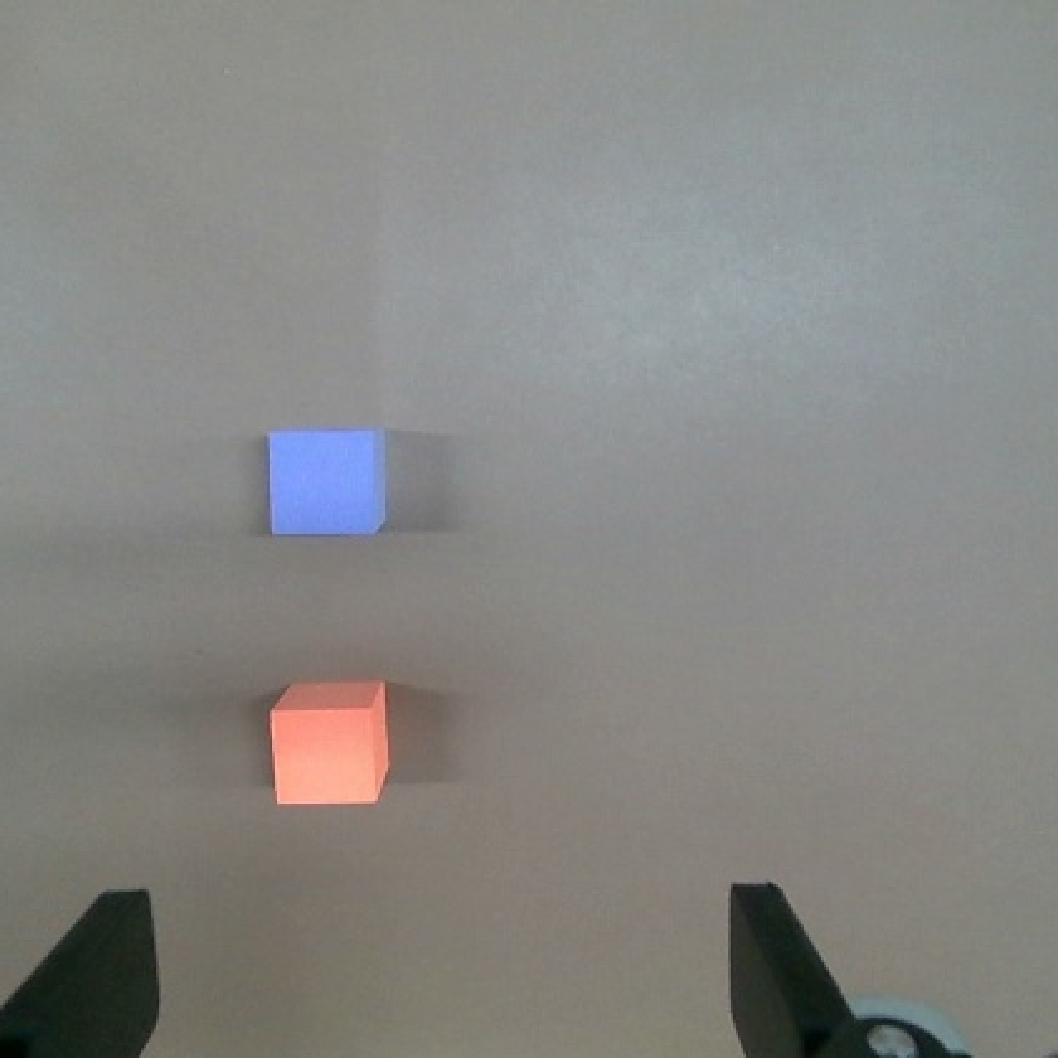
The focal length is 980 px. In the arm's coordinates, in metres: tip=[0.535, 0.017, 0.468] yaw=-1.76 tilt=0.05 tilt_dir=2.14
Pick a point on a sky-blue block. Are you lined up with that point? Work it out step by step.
Sky-blue block: at (331, 492)
Where the gripper would land: (507, 533)
Gap right in the image ≈ -0.100 m
Gap up in the image ≈ 0.033 m
Image right, in the arm's axes = (cos(yaw), sin(yaw)) = (cos(-1.76), sin(-1.76)) = (-0.188, -0.982)
Image up, in the arm's axes = (-sin(yaw), cos(yaw)) = (0.982, -0.188)
Move = gap right × image right + gap up × image up = -0.100 × (-0.188, -0.982) + 0.033 × (0.982, -0.188) = (0.051, 0.092) m
Target = tip + move = (0.535, 0.017) + (0.051, 0.092) = (0.586, 0.109) m
Distance to move = √(0.051² + 0.092²) = 0.105 m
Lined up (within 0.02 m)? 0.105 ≥ 0.02, so no
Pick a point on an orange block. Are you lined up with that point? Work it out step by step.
Orange block: at (331, 726)
Where the gripper would land: (507, 533)
Gap right in the image ≈ -0.106 m
Gap up in the image ≈ -0.110 m
Image right, in the arm's axes = (cos(yaw), sin(yaw)) = (cos(-1.76), sin(-1.76)) = (-0.188, -0.982)
Image up, in the arm's axes = (-sin(yaw), cos(yaw)) = (0.982, -0.188)
Move = gap right × image right + gap up × image up = -0.106 × (-0.188, -0.982) + (-0.110) × (0.982, -0.188) = (-0.088, 0.125) m
Target = tip + move = (0.535, 0.017) + (-0.088, 0.125) = (0.447, 0.142) m
Distance to move = √((-0.088)² + 0.125²) = 0.153 m
Lined up (within 0.02 m)? 0.153 ≥ 0.02, so no
